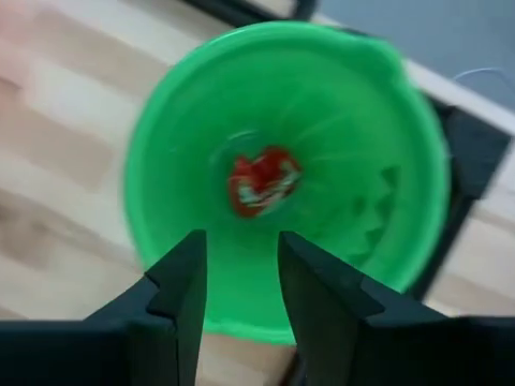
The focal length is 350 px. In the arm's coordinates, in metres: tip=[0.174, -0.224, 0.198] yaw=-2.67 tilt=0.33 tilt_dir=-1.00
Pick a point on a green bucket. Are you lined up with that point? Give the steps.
Green bucket: pixel (297, 86)
Spot straight below the gripper: (238, 206)
Gap right in the picture ≈ 0.036 m
Gap up in the picture ≈ 0.085 m
Picture right, in the arm's axes = (cos(yaw), sin(yaw)) = (cos(-2.67), sin(-2.67)) = (-0.891, -0.454)
Picture up, in the arm's axes = (-sin(yaw), cos(yaw)) = (0.454, -0.891)
Move = gap right × picture right + gap up × picture up = 0.036 × (-0.891, -0.454) + 0.085 × (0.454, -0.891) = (0.007, -0.092) m
New position = tip + move = (0.174, -0.224) + (0.007, -0.092) = (0.181, -0.316) m
Distance to move = √(0.007² + (-0.092)²) = 0.092 m
Lined up (within 0.02 m)? 0.092 ≥ 0.02, so no
